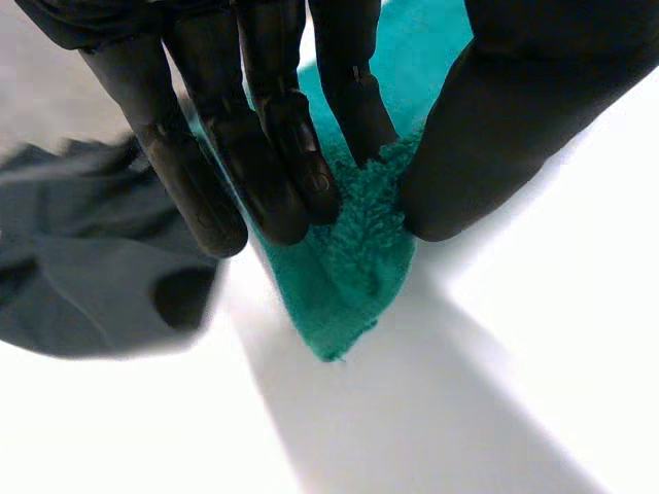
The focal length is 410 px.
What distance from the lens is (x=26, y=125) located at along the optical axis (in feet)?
1.91

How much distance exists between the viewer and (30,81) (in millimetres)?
563

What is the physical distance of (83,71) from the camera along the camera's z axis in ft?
1.92
